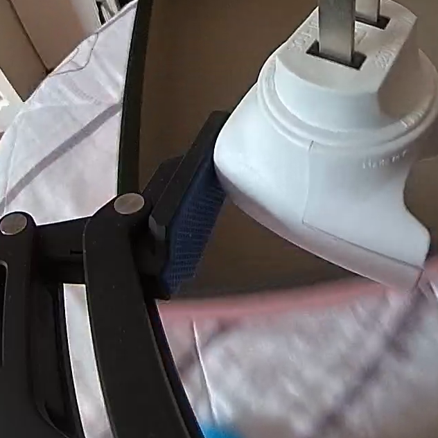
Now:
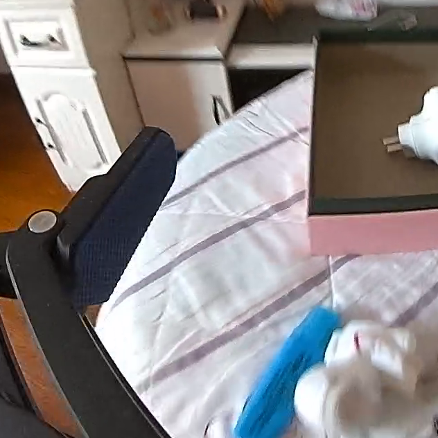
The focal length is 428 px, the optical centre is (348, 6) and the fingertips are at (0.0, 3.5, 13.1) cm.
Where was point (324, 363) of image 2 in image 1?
out of view
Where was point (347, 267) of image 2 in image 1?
[222, 346]
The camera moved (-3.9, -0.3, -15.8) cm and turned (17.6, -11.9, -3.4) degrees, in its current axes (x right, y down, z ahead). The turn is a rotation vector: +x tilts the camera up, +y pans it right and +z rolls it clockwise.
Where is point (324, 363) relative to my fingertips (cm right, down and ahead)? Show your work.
Same point in image 1: out of view, so can't triangulate
Depth by eye ≈ 17.1 cm
Right of the camera ≈ -1.3 cm
Down from the camera ≈ 19.3 cm
Offset = (right, down, depth) − fingertips = (-1.3, 19.3, 17.1) − (0.0, 3.5, 13.1) = (-1.3, 15.8, 4.0) cm
If I closed now, would that point be between the fingertips? no
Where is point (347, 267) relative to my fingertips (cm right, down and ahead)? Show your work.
Same point in image 1: (222, 346)
Lens distortion: too large to triangulate
Depth by eye ≈ 24.8 cm
Right of the camera ≈ -0.1 cm
Down from the camera ≈ 17.5 cm
Offset = (right, down, depth) − fingertips = (-0.1, 17.5, 24.8) − (0.0, 3.5, 13.1) = (-0.1, 14.0, 11.7) cm
If I closed now, would that point be between the fingertips? no
